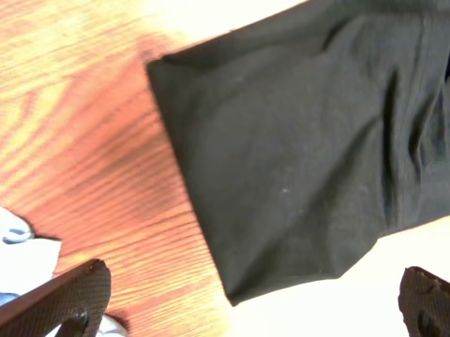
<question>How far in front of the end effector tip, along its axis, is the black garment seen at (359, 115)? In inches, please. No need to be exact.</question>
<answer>7 in forward.</answer>
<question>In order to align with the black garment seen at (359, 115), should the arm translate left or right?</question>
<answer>Right.</answer>
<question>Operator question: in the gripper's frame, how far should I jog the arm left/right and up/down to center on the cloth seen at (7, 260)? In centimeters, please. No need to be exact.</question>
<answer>Shift 19 cm to the left and 9 cm down.</answer>
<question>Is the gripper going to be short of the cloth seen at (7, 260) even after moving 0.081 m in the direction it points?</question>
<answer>Yes.</answer>
